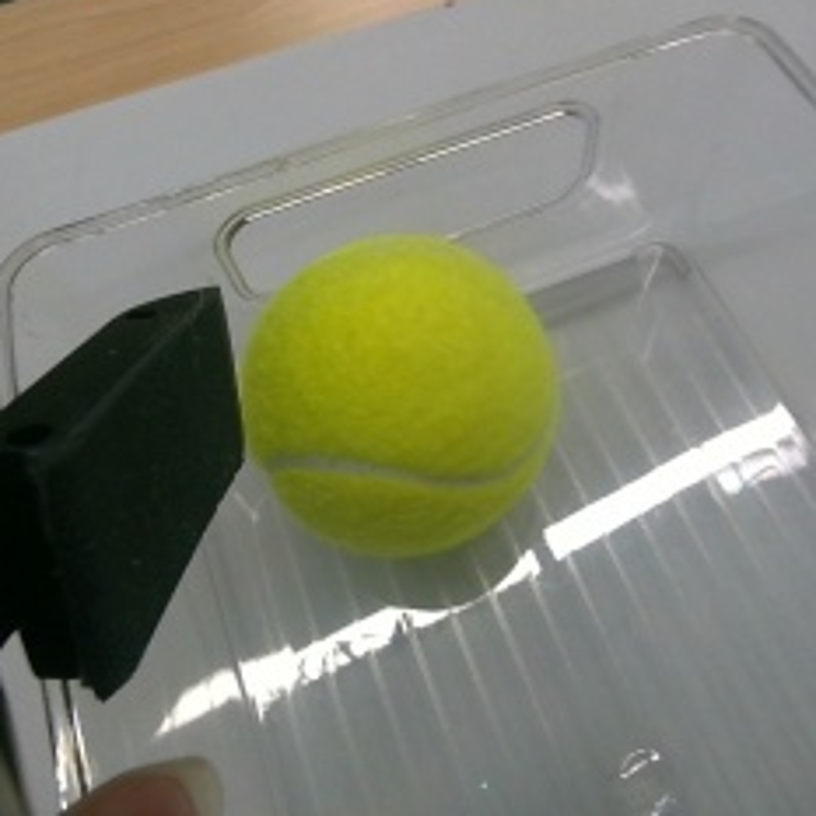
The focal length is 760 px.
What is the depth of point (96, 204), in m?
0.237
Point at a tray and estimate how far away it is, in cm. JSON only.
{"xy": [663, 653], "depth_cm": 17.0}
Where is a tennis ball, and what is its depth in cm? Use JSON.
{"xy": [400, 369], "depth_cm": 13.4}
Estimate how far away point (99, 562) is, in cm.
7.0
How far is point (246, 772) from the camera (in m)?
0.159
